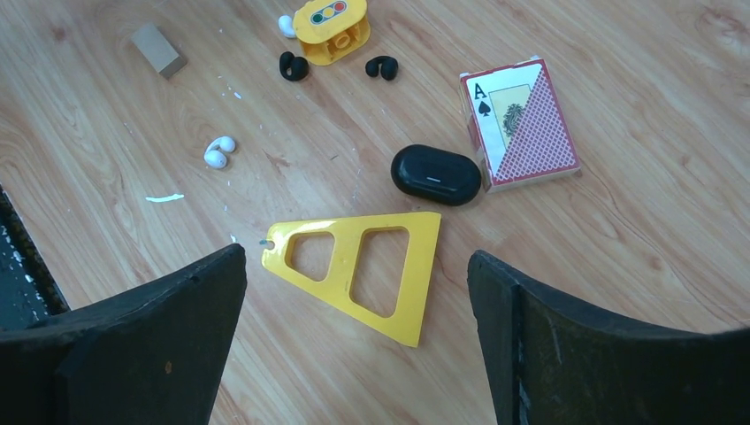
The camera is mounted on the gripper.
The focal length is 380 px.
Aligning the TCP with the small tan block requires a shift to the left.
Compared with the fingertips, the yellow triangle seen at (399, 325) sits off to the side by 2.5 cm right.
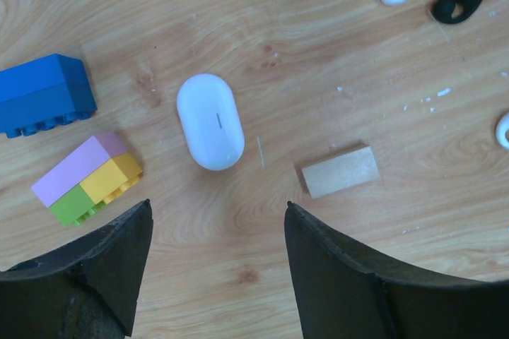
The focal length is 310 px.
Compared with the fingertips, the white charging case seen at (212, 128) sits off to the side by 0.5 cm left.
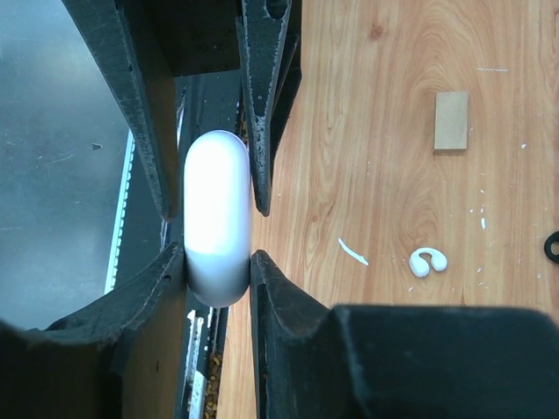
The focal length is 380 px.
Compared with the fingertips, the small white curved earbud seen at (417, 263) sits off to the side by 15.6 cm right.
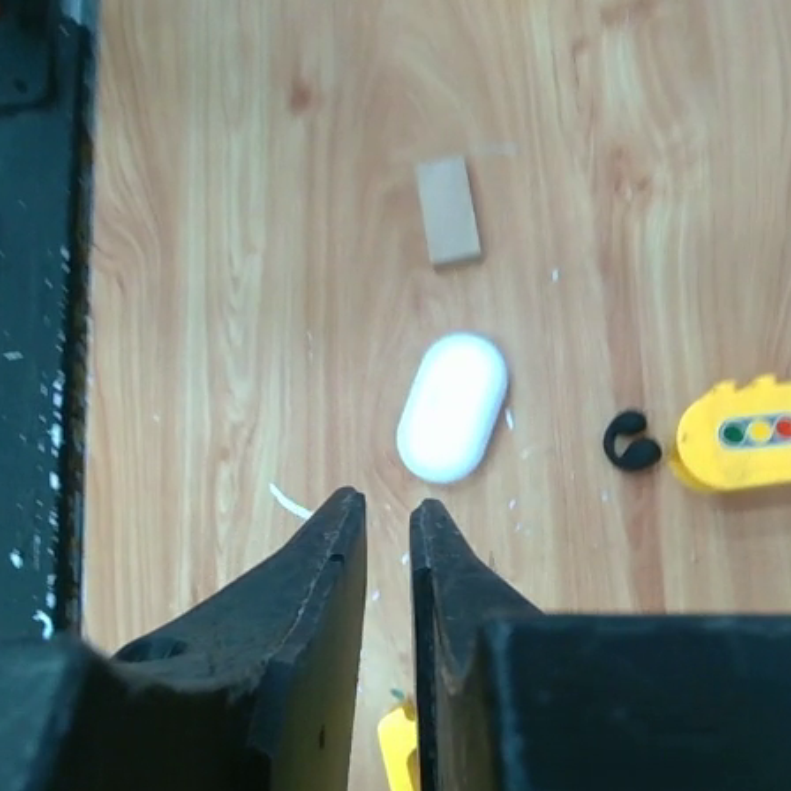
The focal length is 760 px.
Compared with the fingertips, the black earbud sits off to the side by 10.2 cm right.
